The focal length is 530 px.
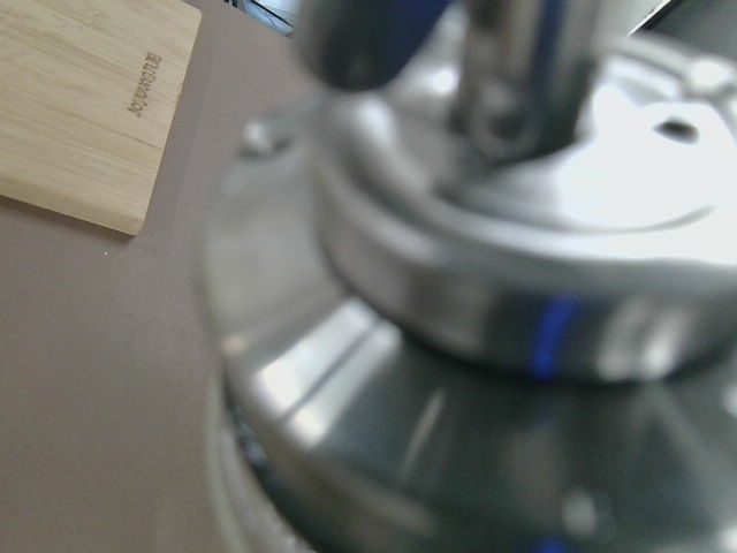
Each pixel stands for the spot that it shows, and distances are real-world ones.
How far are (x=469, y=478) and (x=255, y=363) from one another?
8.6 centimetres

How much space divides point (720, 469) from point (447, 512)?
9.5 centimetres

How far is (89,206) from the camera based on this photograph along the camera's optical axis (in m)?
0.310

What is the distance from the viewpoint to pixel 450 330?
211mm

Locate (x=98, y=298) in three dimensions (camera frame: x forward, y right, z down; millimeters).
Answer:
(299, -152, 14)

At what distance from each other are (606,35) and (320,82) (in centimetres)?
12.7

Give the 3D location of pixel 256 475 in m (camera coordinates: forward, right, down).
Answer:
(0.190, -0.041, 0.072)

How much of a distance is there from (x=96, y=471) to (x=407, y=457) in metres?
0.177

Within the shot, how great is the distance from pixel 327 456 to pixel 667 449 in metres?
0.113

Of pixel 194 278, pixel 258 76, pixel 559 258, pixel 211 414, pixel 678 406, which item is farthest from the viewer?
pixel 258 76

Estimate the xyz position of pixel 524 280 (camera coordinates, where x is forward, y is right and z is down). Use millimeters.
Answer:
(214, 62, 2)

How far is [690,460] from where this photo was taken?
0.571 feet

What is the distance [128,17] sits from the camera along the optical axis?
1.323ft

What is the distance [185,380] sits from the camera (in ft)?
0.993

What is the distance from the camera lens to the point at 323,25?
0.611 feet

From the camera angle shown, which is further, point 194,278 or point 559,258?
point 194,278

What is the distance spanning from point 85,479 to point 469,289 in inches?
7.90

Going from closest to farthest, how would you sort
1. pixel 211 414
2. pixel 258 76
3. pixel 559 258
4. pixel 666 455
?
pixel 666 455, pixel 559 258, pixel 211 414, pixel 258 76

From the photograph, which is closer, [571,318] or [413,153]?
[571,318]

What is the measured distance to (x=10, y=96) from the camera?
0.315 m

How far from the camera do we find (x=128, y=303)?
1.007 ft

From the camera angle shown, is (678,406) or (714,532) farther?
(678,406)

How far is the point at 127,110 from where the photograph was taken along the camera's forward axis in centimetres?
35.7
